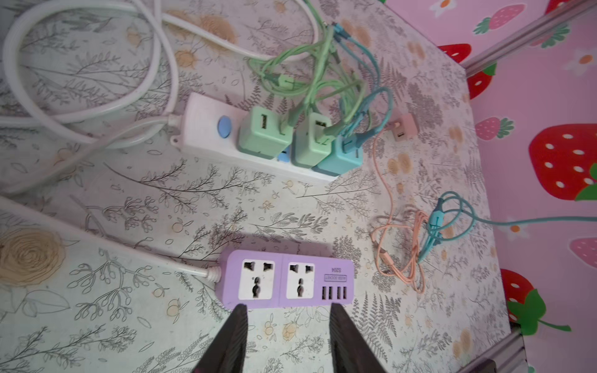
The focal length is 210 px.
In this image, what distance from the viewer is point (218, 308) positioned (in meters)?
0.21

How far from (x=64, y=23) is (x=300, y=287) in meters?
0.32

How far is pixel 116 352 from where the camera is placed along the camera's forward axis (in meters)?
0.17

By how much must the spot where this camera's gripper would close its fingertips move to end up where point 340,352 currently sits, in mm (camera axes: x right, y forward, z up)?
(18, -20, -3)

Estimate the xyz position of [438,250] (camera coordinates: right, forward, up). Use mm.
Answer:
(302, 426, -110)

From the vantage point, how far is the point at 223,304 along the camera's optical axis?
18.1 cm

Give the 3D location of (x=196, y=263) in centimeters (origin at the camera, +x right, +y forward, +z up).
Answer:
(-9.2, 20.3, -6.3)

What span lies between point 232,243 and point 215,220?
0.03m

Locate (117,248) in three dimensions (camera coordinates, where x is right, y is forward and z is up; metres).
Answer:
(-0.145, 0.173, -0.043)

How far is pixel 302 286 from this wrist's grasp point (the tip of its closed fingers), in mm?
135

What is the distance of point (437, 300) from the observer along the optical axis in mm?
396

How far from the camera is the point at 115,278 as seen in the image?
172 millimetres

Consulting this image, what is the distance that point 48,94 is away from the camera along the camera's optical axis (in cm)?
16.9

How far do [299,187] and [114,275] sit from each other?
20.1 cm

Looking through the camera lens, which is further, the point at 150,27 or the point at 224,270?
the point at 150,27

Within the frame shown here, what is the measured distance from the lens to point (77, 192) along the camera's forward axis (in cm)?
16.8

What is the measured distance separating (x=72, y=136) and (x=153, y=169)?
0.196 ft

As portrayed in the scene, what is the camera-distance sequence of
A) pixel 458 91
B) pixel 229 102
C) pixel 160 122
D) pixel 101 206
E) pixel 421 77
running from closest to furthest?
pixel 101 206
pixel 160 122
pixel 229 102
pixel 421 77
pixel 458 91

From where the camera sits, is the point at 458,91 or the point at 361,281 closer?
the point at 361,281

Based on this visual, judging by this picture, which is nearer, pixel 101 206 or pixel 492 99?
pixel 101 206

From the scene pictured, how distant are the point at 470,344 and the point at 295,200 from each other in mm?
489

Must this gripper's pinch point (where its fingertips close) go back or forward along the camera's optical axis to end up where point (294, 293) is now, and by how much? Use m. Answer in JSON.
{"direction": "forward", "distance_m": 0.120}

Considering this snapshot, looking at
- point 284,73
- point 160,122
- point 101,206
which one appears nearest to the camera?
point 101,206

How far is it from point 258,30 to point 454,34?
59.4cm

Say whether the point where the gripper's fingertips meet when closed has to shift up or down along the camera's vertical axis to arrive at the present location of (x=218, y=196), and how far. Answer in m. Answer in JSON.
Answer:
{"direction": "up", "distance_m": 0.047}

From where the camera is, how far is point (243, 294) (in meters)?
0.19

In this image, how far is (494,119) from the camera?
61.2 centimetres
